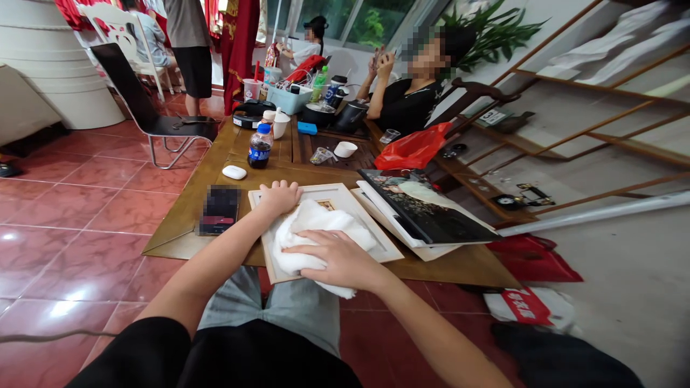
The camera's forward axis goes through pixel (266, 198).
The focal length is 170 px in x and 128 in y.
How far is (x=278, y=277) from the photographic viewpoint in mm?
284

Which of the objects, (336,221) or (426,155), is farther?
(426,155)

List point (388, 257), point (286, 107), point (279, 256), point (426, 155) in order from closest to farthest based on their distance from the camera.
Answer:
point (279, 256) → point (388, 257) → point (426, 155) → point (286, 107)

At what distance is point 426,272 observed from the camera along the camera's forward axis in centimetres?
37.1

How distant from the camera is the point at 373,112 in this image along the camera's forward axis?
38.74 inches

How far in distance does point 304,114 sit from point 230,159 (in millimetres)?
614

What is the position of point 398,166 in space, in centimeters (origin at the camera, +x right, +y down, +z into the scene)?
(52.7, -16.7, 68.7)

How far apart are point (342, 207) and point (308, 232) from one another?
172 millimetres

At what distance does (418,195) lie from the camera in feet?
1.491

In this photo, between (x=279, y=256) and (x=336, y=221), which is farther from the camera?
(x=336, y=221)

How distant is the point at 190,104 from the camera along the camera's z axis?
1598mm

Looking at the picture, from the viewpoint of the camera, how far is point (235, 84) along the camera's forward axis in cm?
150.0

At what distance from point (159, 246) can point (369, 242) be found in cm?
40.0

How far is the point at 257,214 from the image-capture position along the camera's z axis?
319mm

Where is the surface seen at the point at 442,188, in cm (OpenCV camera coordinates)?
(140.1, -10.4, 136.8)

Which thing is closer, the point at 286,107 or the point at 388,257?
the point at 388,257

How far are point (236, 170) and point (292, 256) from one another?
0.316 m

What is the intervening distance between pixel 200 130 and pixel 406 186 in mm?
1428

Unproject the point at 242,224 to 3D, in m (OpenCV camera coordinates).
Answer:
(-0.041, 0.062, 0.303)

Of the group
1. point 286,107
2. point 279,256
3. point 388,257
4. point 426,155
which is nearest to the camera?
point 279,256

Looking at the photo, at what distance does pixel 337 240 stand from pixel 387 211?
235mm

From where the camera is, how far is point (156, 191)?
1299 mm

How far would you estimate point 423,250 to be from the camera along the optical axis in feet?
1.209
